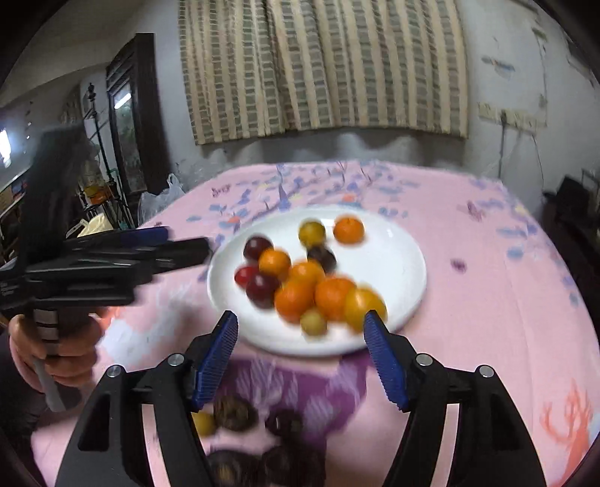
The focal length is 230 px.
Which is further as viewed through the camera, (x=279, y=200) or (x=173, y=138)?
(x=173, y=138)

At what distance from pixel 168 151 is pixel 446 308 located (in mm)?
1835

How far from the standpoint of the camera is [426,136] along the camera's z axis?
31.94 inches

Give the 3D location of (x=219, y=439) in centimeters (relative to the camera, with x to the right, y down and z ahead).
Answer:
(-6.8, 15.2, 13.6)

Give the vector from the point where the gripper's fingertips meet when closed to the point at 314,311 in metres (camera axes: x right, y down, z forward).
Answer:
(0.011, 0.014, 0.075)

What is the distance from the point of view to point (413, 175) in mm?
522

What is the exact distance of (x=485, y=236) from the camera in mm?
288

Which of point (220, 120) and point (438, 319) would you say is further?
point (220, 120)

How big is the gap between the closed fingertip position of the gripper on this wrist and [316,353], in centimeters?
5.4

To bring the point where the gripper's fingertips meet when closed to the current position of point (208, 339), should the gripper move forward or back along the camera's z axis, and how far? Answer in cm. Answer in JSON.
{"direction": "back", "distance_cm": 3.9}

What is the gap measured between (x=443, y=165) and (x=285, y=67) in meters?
0.810

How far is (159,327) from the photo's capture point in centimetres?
24.1

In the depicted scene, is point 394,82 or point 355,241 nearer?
point 355,241

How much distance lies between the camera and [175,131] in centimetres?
126.1

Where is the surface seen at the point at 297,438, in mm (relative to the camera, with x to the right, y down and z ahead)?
(-3, 134, 130)

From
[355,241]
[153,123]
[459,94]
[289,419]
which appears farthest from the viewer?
[153,123]

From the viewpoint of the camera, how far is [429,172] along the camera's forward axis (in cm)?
52.6

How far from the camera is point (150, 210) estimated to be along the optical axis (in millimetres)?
1096

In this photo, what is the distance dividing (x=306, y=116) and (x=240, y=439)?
3.304ft

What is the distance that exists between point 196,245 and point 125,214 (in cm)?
225.2

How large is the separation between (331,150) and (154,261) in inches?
41.98

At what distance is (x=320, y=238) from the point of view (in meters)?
0.313

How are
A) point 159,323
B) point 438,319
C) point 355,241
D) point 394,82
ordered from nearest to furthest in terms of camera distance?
point 438,319 < point 159,323 < point 355,241 < point 394,82

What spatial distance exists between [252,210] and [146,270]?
37.1 cm

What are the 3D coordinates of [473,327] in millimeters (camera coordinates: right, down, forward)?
(174, 74, 178)

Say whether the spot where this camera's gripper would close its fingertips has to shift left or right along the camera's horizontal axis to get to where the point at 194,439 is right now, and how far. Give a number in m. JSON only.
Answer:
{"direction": "left", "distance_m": 0.030}

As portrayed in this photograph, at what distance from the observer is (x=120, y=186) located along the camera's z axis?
1.503 m
